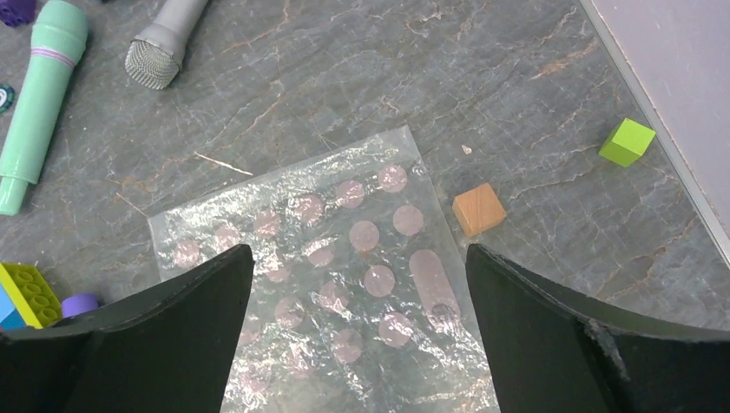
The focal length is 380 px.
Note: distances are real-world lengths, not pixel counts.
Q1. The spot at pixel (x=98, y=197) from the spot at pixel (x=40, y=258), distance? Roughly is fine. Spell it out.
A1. Three inches

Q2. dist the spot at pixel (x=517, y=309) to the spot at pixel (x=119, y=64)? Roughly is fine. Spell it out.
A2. Nineteen inches

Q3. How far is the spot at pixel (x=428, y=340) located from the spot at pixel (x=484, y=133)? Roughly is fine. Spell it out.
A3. Seven inches

